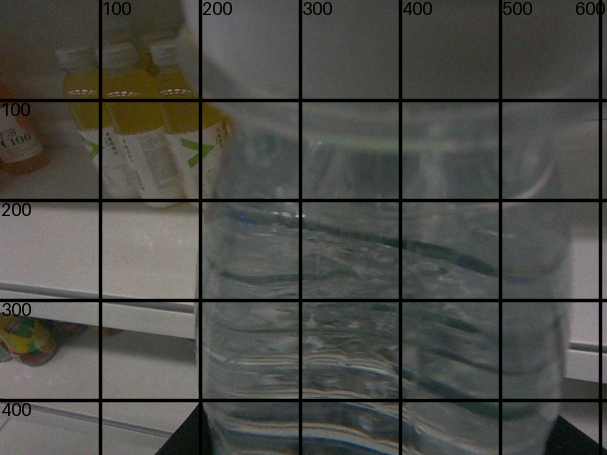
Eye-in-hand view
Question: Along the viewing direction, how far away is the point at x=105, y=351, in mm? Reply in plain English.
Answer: About 705 mm from the camera.

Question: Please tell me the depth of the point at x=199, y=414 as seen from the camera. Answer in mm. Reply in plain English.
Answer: The point at x=199, y=414 sits about 88 mm away.

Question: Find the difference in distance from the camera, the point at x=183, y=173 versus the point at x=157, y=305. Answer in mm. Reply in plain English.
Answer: Approximately 80 mm.

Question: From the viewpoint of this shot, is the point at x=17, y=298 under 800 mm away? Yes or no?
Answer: yes

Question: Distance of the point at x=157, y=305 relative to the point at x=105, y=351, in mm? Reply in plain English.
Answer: 436 mm

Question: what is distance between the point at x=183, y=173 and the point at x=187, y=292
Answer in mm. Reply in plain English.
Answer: 146 mm

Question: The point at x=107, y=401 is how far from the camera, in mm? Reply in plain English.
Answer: Roughly 623 mm.

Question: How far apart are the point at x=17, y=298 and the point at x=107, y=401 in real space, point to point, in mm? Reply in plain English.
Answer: Approximately 301 mm.

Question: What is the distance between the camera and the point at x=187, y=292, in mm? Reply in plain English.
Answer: Estimated at 364 mm.

